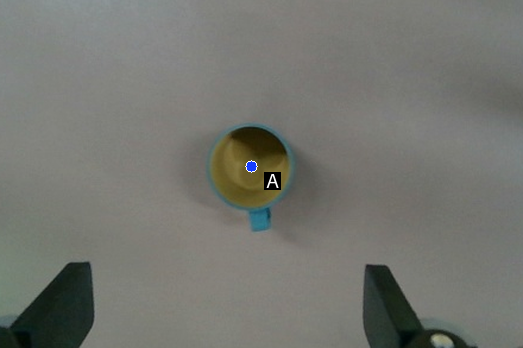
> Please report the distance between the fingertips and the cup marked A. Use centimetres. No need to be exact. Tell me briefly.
35 cm away.
